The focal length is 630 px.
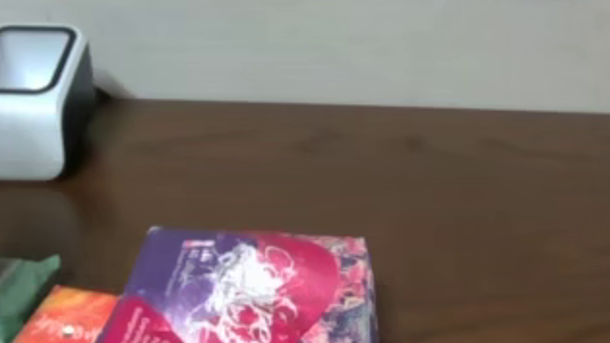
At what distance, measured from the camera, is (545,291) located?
363 millimetres

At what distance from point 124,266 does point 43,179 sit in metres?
0.131

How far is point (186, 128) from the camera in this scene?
21.66 inches

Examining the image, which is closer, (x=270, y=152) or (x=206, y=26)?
(x=270, y=152)

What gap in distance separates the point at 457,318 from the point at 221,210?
0.589ft

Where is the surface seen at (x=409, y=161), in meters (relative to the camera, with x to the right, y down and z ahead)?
(0.083, -0.007, 0.502)

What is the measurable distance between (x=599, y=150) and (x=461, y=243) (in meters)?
0.197

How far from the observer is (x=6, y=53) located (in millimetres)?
491

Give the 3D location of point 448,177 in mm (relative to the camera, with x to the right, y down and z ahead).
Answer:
(109, 5, 480)

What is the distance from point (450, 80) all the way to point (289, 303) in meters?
0.370

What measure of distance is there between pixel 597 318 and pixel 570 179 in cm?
16.1

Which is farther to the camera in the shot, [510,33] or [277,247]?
[510,33]

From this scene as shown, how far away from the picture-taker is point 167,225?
423mm

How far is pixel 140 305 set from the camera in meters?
0.269

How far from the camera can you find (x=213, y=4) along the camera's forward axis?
55.7cm

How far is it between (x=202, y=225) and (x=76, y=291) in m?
0.120

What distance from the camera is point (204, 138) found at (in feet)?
1.745

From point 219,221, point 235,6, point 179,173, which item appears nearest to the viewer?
point 219,221

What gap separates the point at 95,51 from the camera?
58.0 cm

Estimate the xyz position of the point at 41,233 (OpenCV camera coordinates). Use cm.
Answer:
(-17.3, 4.1, 40.9)

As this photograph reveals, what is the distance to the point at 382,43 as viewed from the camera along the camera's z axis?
0.569 m

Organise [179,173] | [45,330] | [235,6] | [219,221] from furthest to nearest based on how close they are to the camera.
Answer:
[235,6] → [179,173] → [219,221] → [45,330]

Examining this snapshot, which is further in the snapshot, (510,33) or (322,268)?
(510,33)
